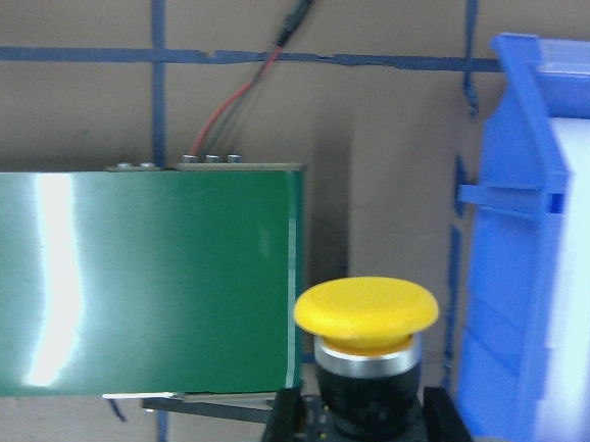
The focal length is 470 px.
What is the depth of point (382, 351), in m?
0.126
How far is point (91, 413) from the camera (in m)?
0.396
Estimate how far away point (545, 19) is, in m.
0.364
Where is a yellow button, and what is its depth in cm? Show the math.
Pixel: (360, 313)
Edges: (295, 318), (437, 310)
Apparent size = sqrt((437 - 295)^2 + (318 - 310)^2) = 142 px
Real size ≈ 4.0 cm
Distance from the camera = focal length * real size / apparent size = 470 * 4.0 / 142 = 13.2 cm
